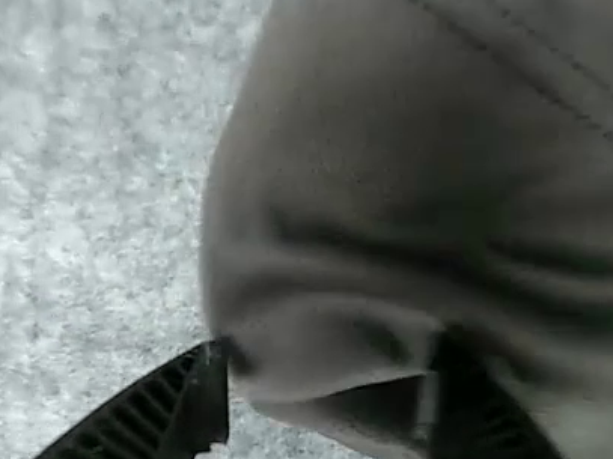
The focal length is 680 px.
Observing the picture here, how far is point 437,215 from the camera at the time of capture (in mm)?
117

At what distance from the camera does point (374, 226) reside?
0.382 feet

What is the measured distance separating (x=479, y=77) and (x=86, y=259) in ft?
0.250

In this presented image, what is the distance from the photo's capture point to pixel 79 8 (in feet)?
0.335

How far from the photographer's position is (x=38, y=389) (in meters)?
0.145

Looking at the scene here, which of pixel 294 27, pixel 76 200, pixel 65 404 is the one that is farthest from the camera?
pixel 65 404

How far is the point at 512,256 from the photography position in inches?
4.83

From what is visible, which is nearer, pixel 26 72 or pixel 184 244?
pixel 26 72

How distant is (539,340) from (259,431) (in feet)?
0.217

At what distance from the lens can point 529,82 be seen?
0.346 feet

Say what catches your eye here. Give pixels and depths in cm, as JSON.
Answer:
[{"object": "shirt", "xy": [466, 167], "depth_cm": 11.2}]

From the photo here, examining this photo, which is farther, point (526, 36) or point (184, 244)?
point (184, 244)

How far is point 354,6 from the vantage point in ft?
0.320

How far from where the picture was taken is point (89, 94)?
11.0cm

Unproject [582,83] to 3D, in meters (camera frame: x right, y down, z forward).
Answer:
(0.041, -0.022, 0.106)

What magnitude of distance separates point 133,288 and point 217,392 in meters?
0.028

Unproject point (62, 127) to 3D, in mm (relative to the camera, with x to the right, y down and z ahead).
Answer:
(-41, -17, 112)

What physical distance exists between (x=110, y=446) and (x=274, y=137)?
0.053 m
